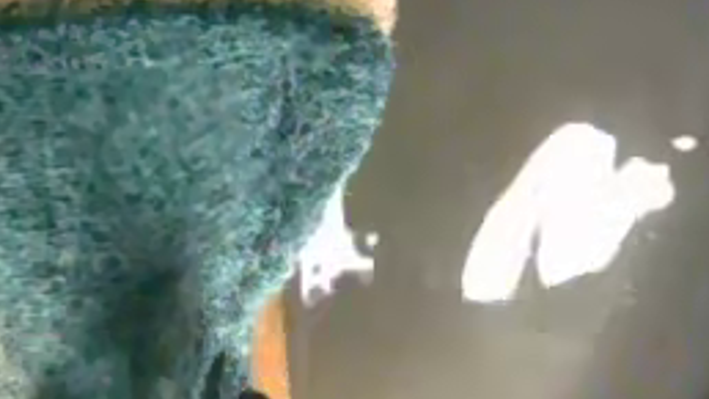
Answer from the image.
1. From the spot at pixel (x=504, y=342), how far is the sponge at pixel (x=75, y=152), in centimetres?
7.8 centimetres
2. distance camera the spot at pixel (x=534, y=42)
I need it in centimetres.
10.4 centimetres
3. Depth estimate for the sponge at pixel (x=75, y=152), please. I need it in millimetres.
72 millimetres
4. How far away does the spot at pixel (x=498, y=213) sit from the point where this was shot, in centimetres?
11.8 centimetres
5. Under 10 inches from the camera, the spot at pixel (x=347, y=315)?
yes
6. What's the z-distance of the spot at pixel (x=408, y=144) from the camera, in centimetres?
10.9 centimetres
